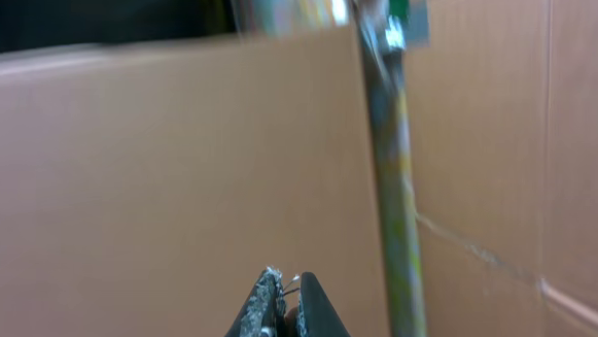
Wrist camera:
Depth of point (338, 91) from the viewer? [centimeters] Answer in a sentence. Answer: In camera coordinates, point (338, 91) has a depth of 47.3 centimeters.
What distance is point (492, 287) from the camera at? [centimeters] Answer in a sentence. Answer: From the viewpoint of this photo, point (492, 287) is 39.5 centimeters away.
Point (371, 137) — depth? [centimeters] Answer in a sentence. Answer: Point (371, 137) appears at a camera distance of 50.4 centimeters.
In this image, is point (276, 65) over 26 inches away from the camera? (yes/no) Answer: no
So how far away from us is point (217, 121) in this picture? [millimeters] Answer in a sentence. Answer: Point (217, 121) appears at a camera distance of 436 millimeters.
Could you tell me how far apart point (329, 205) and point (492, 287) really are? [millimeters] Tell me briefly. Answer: Straight-line distance, point (329, 205) to point (492, 287): 229 millimeters.
